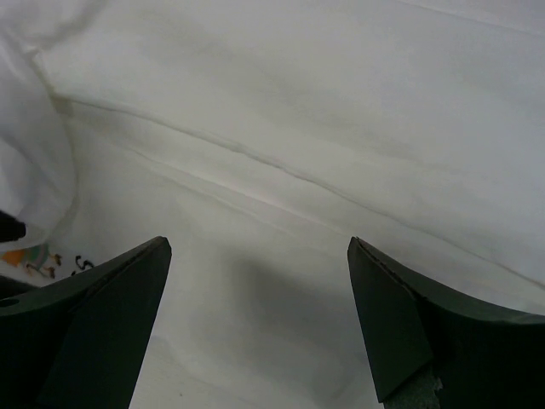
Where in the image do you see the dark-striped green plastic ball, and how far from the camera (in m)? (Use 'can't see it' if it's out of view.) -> can't see it
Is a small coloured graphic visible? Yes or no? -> Yes.
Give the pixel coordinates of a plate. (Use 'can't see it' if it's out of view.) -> can't see it
